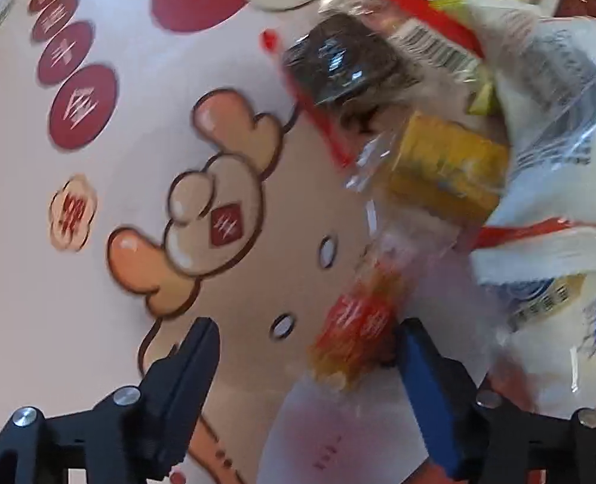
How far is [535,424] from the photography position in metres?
0.066

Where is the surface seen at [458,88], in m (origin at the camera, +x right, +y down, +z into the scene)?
(0.064, -0.060, 0.126)

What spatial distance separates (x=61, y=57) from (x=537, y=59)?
0.268 meters

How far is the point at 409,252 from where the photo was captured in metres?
0.129

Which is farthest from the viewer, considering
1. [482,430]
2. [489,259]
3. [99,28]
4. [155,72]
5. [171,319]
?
[99,28]

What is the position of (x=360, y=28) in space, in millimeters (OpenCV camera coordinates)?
(25, -85, 128)

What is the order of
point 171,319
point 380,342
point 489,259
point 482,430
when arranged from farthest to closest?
point 171,319
point 380,342
point 489,259
point 482,430

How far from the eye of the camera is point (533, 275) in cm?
8.2

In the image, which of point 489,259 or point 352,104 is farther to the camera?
point 352,104

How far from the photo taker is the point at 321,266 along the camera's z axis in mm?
133

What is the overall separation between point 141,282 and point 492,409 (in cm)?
13.5

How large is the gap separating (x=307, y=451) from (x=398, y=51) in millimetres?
156

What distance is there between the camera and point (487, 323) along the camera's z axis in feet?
0.390

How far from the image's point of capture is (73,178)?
0.164m

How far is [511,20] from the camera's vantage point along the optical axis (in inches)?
3.52

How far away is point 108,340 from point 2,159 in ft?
0.512

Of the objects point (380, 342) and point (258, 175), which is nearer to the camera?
point (380, 342)

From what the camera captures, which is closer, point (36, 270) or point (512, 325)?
point (512, 325)

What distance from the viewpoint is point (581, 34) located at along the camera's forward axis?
0.065 metres

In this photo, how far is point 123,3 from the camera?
190 millimetres

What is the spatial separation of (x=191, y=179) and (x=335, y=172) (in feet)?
0.198

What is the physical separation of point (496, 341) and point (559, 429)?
0.184 ft

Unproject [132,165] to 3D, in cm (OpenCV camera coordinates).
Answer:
(-7.8, -3.6, 15.8)
